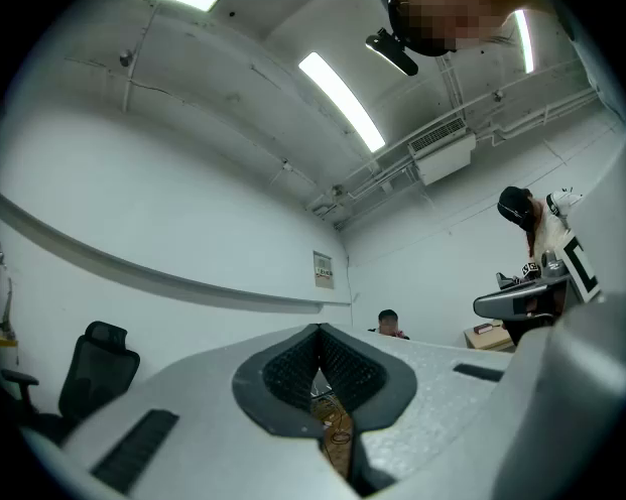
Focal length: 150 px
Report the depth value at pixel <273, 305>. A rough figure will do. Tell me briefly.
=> 1.7 m, roughly.
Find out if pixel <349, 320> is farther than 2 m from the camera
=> yes
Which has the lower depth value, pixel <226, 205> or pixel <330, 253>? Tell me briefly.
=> That's pixel <226, 205>.
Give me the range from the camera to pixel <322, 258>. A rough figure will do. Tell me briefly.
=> Maybe 2.5 m.
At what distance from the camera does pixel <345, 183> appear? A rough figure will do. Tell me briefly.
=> I'd say 2.5 m.
